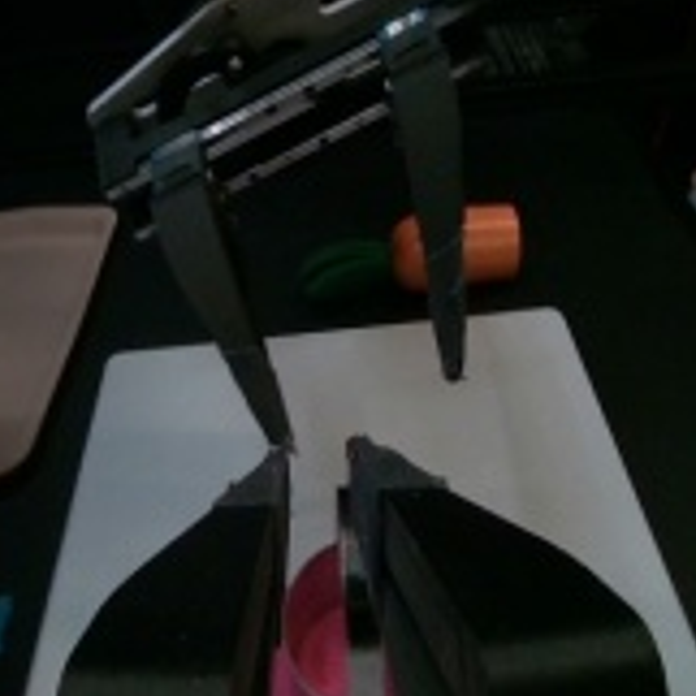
Is the spot at (213, 490) out past 10 cm from the camera? Format: JSON
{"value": true}
what depth is the spot at (542, 28) at
Report lengths in cm. Format: JSON
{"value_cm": 64.2}
Given the spot at (67, 594) and the spot at (101, 261), return the one closer to the camera. Format: JSON
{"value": "spot at (67, 594)"}
Report the point-to-point distance between the spot at (213, 490) and the spot at (482, 105). Report lengths in cm. Format: JSON
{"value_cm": 36.6}
For this image, determine the depth of the spot at (386, 568). Report lengths in cm. Format: JSON
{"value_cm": 11.8}
please estimate depth for the spot at (317, 175)
Report lengths in cm. Format: JSON
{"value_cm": 51.2}
